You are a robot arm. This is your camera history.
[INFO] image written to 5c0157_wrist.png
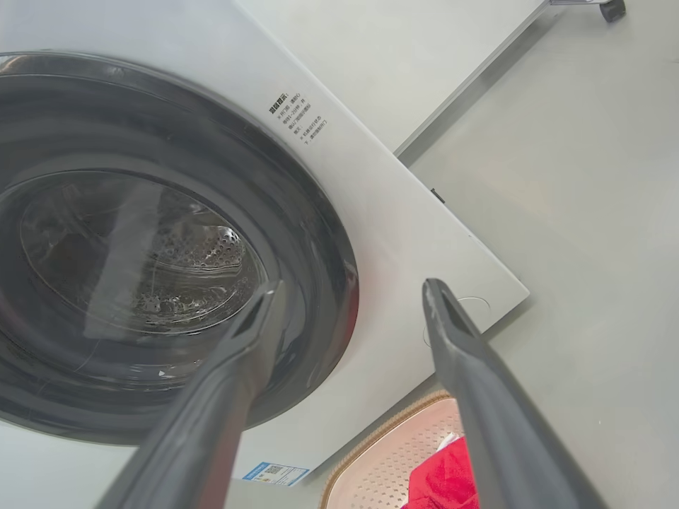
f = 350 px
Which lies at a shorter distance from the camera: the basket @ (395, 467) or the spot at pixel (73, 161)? Going with the spot at pixel (73, 161).
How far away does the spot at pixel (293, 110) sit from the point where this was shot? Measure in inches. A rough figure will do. Estimated at 14 inches.
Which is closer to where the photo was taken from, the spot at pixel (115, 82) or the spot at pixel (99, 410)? The spot at pixel (115, 82), by the look of it.
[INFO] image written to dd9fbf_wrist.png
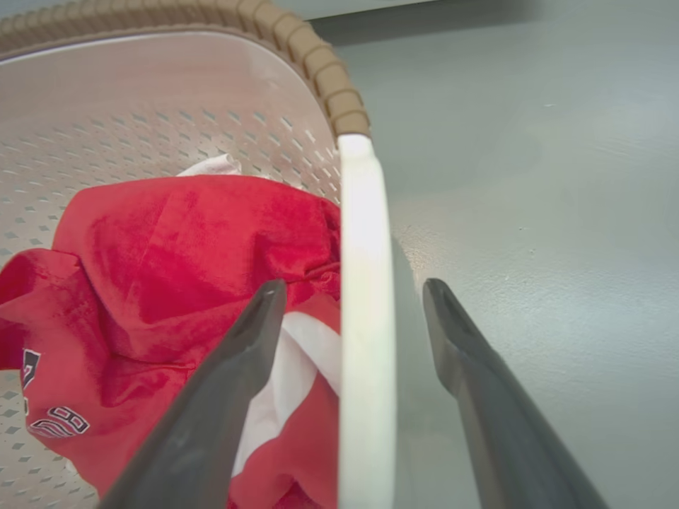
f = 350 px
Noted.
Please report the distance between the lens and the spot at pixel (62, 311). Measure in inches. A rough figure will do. That's 6 inches.
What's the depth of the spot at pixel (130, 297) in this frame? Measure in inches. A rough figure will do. Roughly 6 inches from the viewpoint.
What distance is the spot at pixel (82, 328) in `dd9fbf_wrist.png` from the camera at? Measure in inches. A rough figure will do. Approximately 6 inches.
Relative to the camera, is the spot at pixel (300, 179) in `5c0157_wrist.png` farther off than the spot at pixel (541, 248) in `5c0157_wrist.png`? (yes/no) No.
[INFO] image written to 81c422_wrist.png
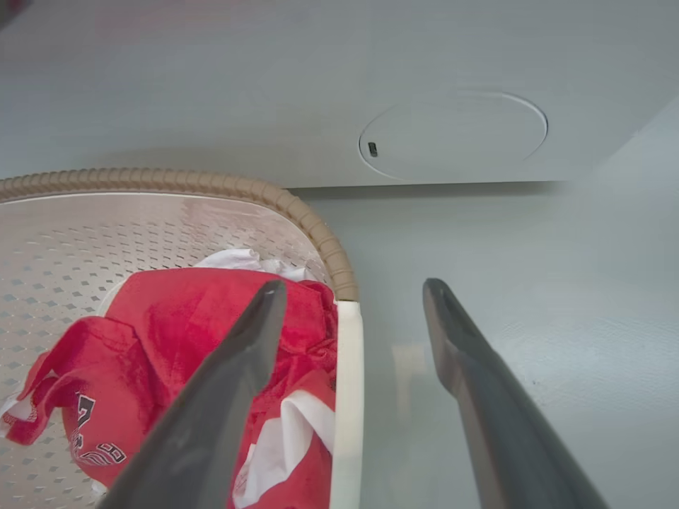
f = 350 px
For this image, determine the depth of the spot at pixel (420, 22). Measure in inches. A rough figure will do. Approximately 6 inches.
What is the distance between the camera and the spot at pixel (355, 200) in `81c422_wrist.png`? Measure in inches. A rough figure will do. That's 12 inches.
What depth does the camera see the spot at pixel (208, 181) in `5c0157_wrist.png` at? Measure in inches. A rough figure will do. Roughly 14 inches.
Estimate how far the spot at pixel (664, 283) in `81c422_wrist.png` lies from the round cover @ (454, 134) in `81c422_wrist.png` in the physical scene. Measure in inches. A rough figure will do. Straight line: 7 inches.
